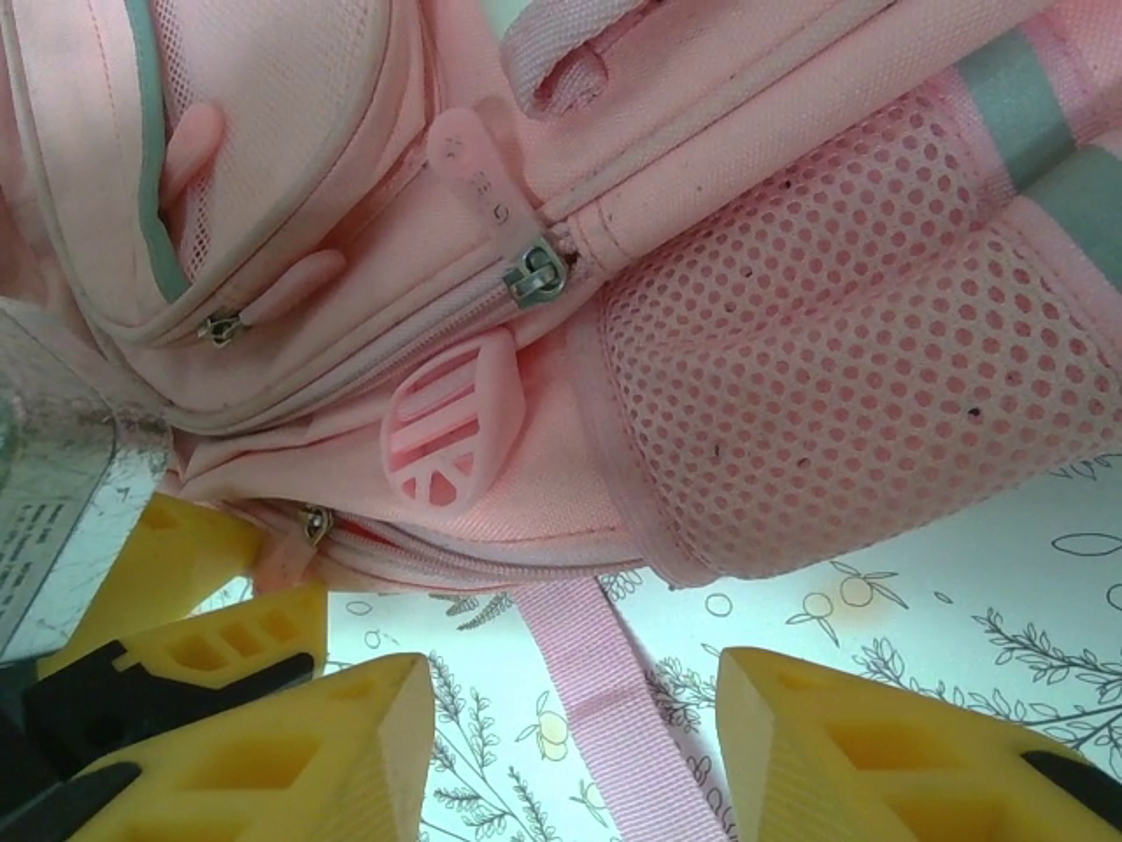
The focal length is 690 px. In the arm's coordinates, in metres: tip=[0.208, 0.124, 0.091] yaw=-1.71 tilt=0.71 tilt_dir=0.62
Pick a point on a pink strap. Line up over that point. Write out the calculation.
Pink strap: at (649, 788)
Spot straight below the gripper: (741, 584)
Offset right in the picture ≈ -0.026 m
Offset up in the picture ≈ -0.053 m
Picture right, in the arm's axes = (cos(yaw), sin(yaw)) = (cos(-1.71), sin(-1.71)) = (-0.139, -0.990)
Picture up, in the arm's axes = (-sin(yaw), cos(yaw)) = (0.990, -0.139)
Move = offset right × picture right + offset up × picture up = -0.026 × (-0.139, -0.990) + (-0.053) × (0.990, -0.139) = (-0.049, 0.033) m
Target = tip + move = (0.208, 0.124) + (-0.049, 0.033) = (0.159, 0.157) m
Distance to move = √((-0.049)² + 0.033²) = 0.059 m
Lined up already (within 0.02 m)? 0.059 ≥ 0.02, so no
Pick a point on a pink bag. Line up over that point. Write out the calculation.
Pink bag: at (411, 297)
Spot straight below the gripper: (741, 584)
Offset right in the picture ≈ -0.051 m
Offset up in the picture ≈ 0.064 m
Picture right, in the arm's axes = (cos(yaw), sin(yaw)) = (cos(-1.71), sin(-1.71)) = (-0.139, -0.990)
Picture up, in the arm's axes = (-sin(yaw), cos(yaw)) = (0.990, -0.139)
Move = offset right × picture right + offset up × picture up = -0.051 × (-0.139, -0.990) + 0.064 × (0.990, -0.139) = (0.070, 0.042) m
Target = tip + move = (0.208, 0.124) + (0.070, 0.042) = (0.278, 0.166) m
Distance to move = √(0.070² + 0.042²) = 0.082 m
Lined up already (within 0.02 m)? 0.082 ≥ 0.02, so no
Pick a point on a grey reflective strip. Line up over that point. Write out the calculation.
Grey reflective strip: at (1007, 79)
Spot straight below the gripper: (741, 584)
Offset right in the picture ≈ 0.055 m
Offset up in the picture ≈ 0.083 m
Picture right, in the arm's axes = (cos(yaw), sin(yaw)) = (cos(-1.71), sin(-1.71)) = (-0.139, -0.990)
Picture up, in the arm's axes = (-sin(yaw), cos(yaw)) = (0.990, -0.139)
Move = offset right × picture right + offset up × picture up = 0.055 × (-0.139, -0.990) + 0.083 × (0.990, -0.139) = (0.075, -0.066) m
Target = tip + move = (0.208, 0.124) + (0.075, -0.066) = (0.283, 0.058) m
Distance to move = √(0.075² + (-0.066)²) = 0.100 m
Lined up already (within 0.02 m)? 0.100 ≥ 0.02, so no
